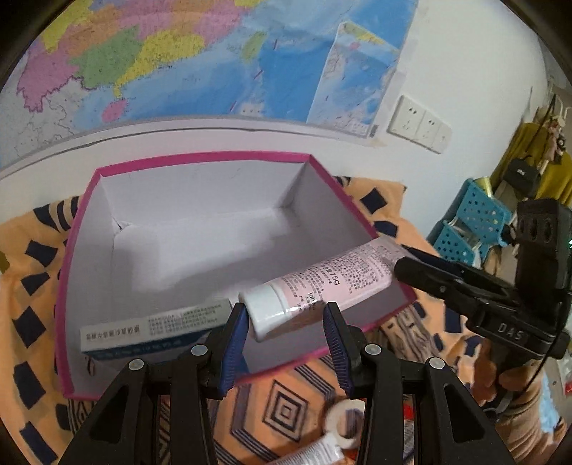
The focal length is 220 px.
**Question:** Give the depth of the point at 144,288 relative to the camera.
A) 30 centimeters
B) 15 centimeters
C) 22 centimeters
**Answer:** C)

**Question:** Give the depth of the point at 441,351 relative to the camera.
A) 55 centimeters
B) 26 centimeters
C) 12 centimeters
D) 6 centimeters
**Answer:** B)

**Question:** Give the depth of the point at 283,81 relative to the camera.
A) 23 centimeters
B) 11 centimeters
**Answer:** A)

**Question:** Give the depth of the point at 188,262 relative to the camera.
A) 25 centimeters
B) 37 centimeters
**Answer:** A)

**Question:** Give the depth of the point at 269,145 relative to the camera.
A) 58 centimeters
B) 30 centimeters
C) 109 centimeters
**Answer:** B)

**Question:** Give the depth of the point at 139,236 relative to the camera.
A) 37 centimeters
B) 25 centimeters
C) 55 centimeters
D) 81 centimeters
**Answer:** B)

